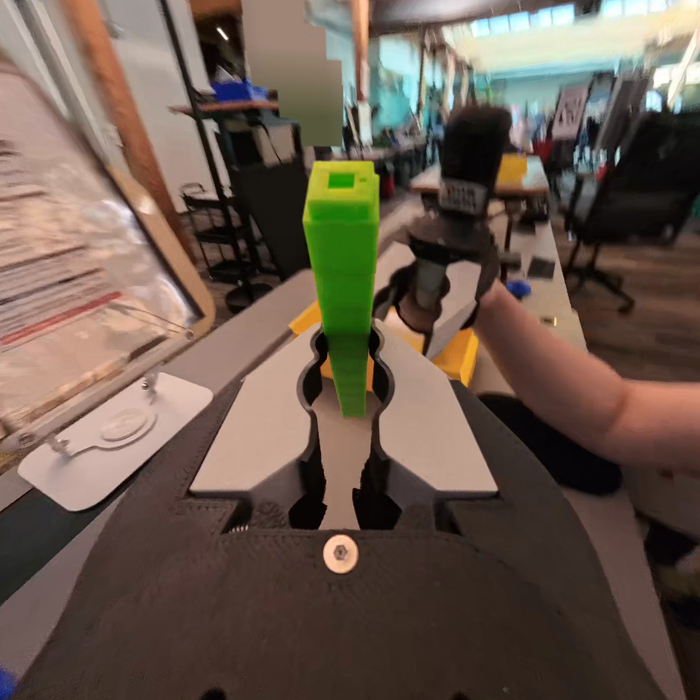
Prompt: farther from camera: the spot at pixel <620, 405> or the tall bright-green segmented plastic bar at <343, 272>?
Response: The spot at pixel <620, 405>, it's more distant.

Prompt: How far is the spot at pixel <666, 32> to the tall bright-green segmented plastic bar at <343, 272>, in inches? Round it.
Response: Best guess: 286 inches.

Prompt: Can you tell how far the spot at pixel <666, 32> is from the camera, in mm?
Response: I'd say 4022 millimetres.

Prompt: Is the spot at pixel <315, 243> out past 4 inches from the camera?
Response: No

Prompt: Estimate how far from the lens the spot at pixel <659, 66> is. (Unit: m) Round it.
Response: Roughly 4.09 metres from the viewpoint.

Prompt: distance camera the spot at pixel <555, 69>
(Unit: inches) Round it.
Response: 180 inches.

